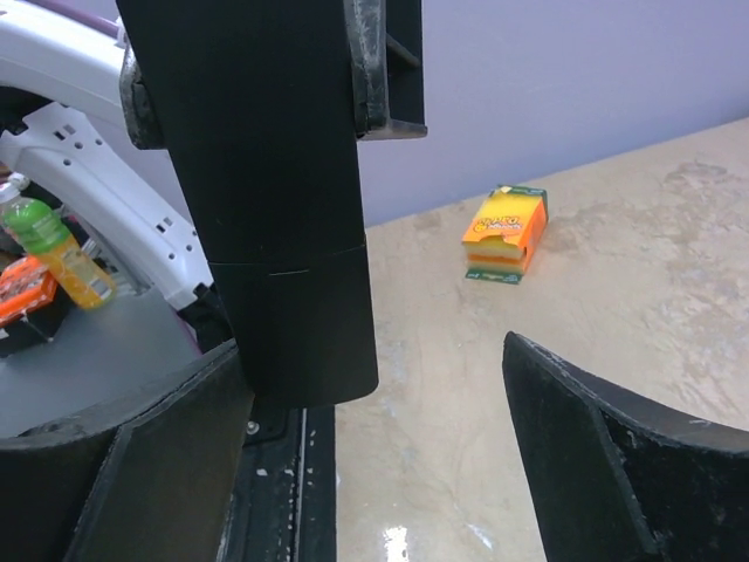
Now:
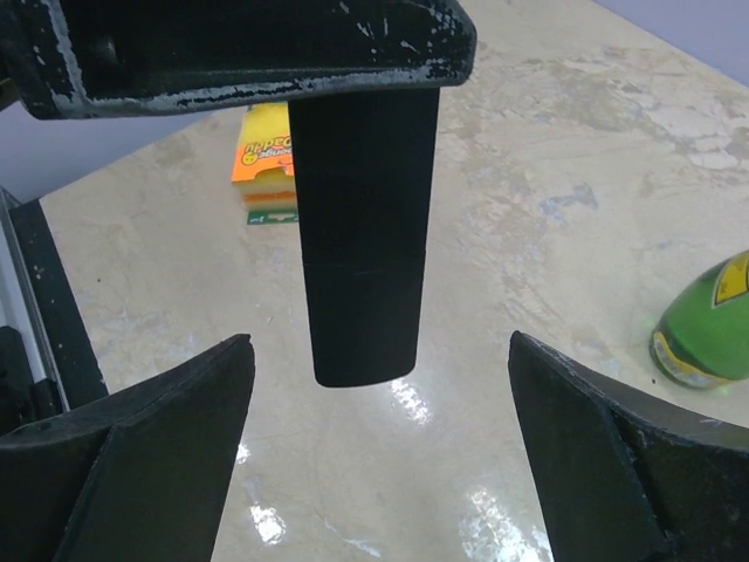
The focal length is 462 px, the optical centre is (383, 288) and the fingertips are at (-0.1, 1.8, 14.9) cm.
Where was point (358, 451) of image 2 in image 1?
[499, 459]
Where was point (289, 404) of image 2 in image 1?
[455, 408]
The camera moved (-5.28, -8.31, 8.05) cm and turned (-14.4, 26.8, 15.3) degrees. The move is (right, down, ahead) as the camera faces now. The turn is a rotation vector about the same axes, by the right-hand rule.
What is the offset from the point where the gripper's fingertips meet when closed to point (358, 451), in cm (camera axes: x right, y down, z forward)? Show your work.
Match in image 1: (499, 459)
Lens distortion: small
Corrected for the turn = (499, 459) rotated by (14.4, -26.8, -15.3) degrees = (303, 328)
Parallax in y = 328 - 451 = -123 px
Pixels from centre = 328 - 288 = 40 px
Depth = (focal length * move down - pixels from centre * move ahead) / parallax = (462 * (-8.31) - 40 * 8.05) / (-123) = (-3839.22 - 322) / (-123) = -4161.22 / (-123) = 33.8 cm
Right of the camera = (x - centre x) * depth / focal length = (358 - 383) * 33.8 / 462 = -1.8 cm
Down from the camera = (y - centre y) * depth / focal length = (451 - 288) * 33.8 / 462 = 11.9 cm
From the fingertips = (right, down, depth) - fingertips = (-1.8, 11.9, 33.8) - (-0.1, 1.8, 14.9) = (-1.7, 10.1, 18.9) cm
Between the fingers? no
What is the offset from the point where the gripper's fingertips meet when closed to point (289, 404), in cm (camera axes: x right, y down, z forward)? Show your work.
Match in image 1: (455, 408)
Lens distortion: small
Corrected for the turn = (455, 408) rotated by (14.4, -26.8, -15.3) degrees = (250, 297)
Parallax in y = 297 - 404 = -107 px
Pixels from centre = 297 - 288 = 9 px
Depth = (focal length * move down - pixels from centre * move ahead) / parallax = (462 * (-8.31) - 9 * 8.05) / (-107) = (-3839.22 - 72.45) / (-107) = -3911.67 / (-107) = 36.6 cm
Right of the camera = (x - centre x) * depth / focal length = (289 - 383) * 36.6 / 462 = -7.4 cm
Down from the camera = (y - centre y) * depth / focal length = (404 - 288) * 36.6 / 462 = 9.2 cm
From the fingertips = (right, down, depth) - fingertips = (-7.4, 9.2, 36.6) - (-0.1, 1.8, 14.9) = (-7.3, 7.4, 21.7) cm
Between the fingers? no
